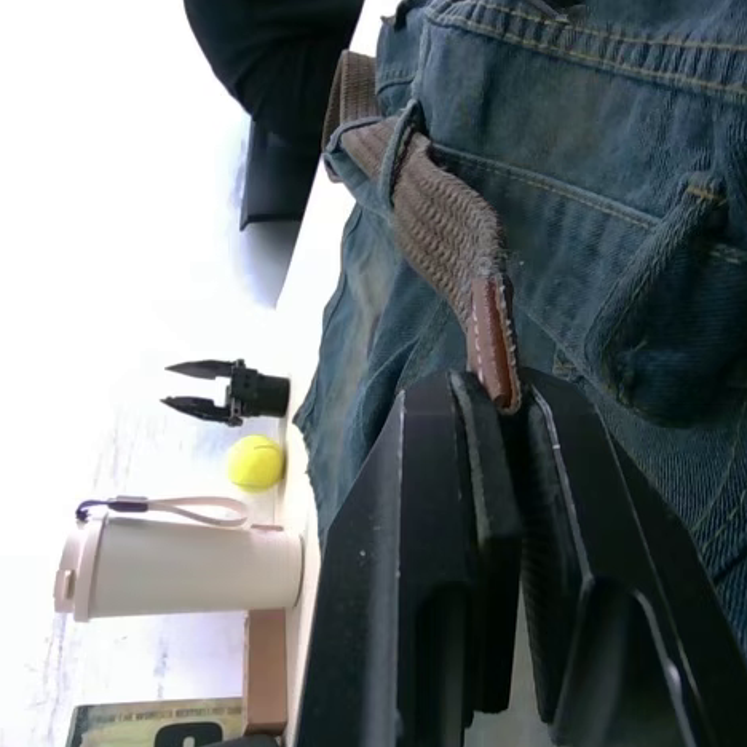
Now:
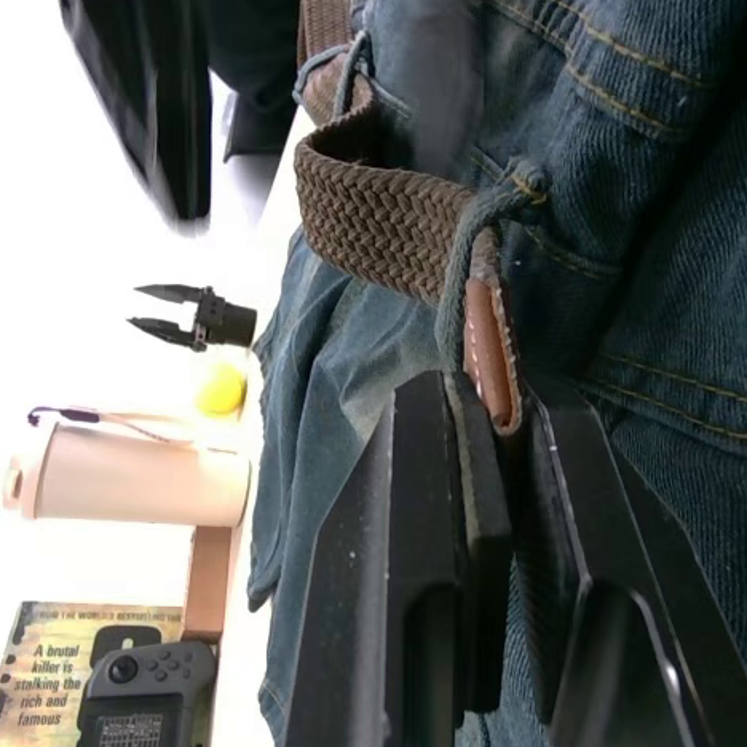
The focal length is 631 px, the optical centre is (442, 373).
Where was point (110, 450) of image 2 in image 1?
[160, 540]
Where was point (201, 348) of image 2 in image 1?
[237, 423]
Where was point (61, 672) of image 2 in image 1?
out of view
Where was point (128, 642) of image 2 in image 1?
[189, 741]
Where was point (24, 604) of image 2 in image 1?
[79, 708]
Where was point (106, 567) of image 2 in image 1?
[160, 661]
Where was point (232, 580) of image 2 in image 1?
[292, 665]
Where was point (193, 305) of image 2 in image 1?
[226, 380]
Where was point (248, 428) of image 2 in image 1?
[292, 501]
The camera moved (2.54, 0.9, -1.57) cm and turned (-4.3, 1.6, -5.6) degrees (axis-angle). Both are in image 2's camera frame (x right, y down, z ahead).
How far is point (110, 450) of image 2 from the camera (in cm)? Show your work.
Match in image 1: (160, 540)
Lens distortion: small
With the camera's turn undone = (160, 540) rotated by (4.3, -1.6, 5.6) degrees = (130, 463)
Shift in x = 130 - 110 = 20 px
Pixels from centre = 130 - 442 = -312 px
Depth = (focal length · move right - pixels from centre · move ahead) / shift = (631 · 2.54 - (-312) · (-1.57)) / 20 = (1602.74 - 489.84) / 20 = 1112.9 / 20 = 55.6 cm
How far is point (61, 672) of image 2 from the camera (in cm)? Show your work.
Match in image 1: out of view, so can't triangulate
Estimated depth ≈ 54.7 cm
